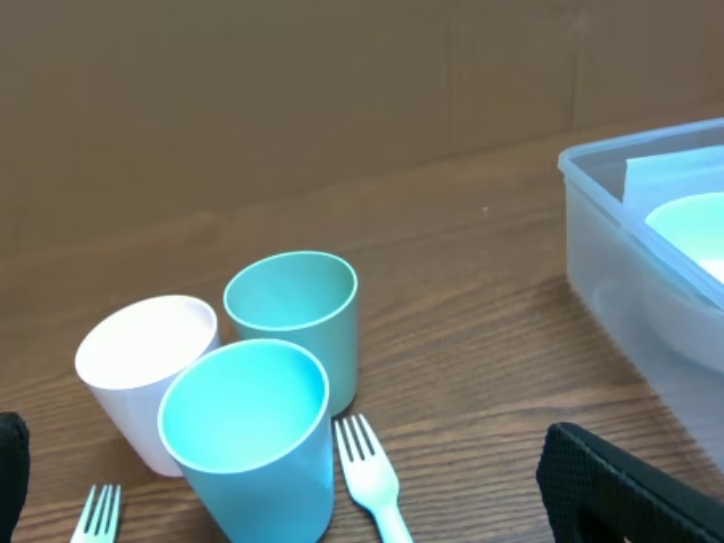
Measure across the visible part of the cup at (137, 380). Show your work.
Physical span ≈ 7.8 cm
Edges: (122, 434), (163, 296)
Span in the image = sqrt((163 - 122)^2 + (434 - 296)^2) = 144 px
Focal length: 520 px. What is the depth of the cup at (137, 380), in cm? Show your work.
Distance from the camera = focal length * physical span / span in the image = 520 * 7.8 / 144 = 28.2 cm
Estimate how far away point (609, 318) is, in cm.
32.3
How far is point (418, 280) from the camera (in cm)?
41.8
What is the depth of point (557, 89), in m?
0.587
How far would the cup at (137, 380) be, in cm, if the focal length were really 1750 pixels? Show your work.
Distance from the camera = focal length * physical span / span in the image = 1750 * 7.8 / 144 = 94.8 cm
